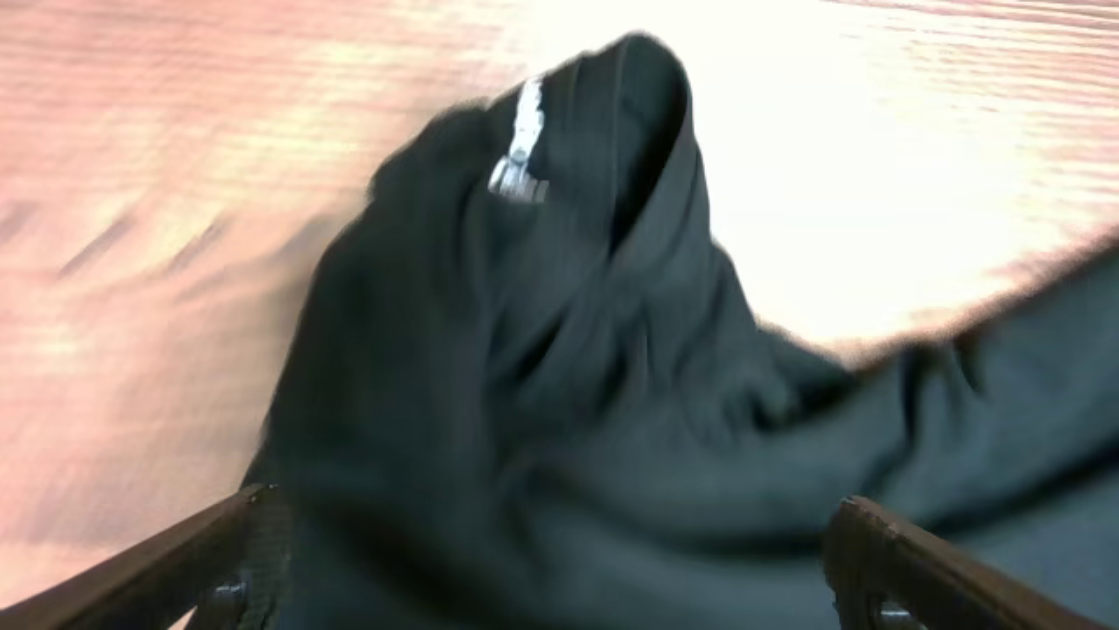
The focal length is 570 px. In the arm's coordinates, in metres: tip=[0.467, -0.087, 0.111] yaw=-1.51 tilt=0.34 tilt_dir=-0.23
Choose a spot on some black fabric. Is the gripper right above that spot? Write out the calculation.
Black fabric: pixel (569, 455)
Spot straight below the gripper: (527, 370)
Error right in the image ~ 0.015 m
Error up in the image ~ -0.032 m
Image right, in the arm's axes = (cos(yaw), sin(yaw)) = (cos(-1.51), sin(-1.51)) = (0.061, -0.998)
Image up, in the arm's axes = (-sin(yaw), cos(yaw)) = (0.998, 0.061)
Move = error right * image right + error up * image up = 0.015 * (0.061, -0.998) + (-0.032) * (0.998, 0.061) = (-0.031, -0.017) m
New position = tip + move = (0.467, -0.087) + (-0.031, -0.017) = (0.436, -0.104) m
Length of the move = sqrt((-0.031)**2 + (-0.017)**2) = 0.035 m
Lined up (within 0.02 m)? 0.035 >= 0.02, so no
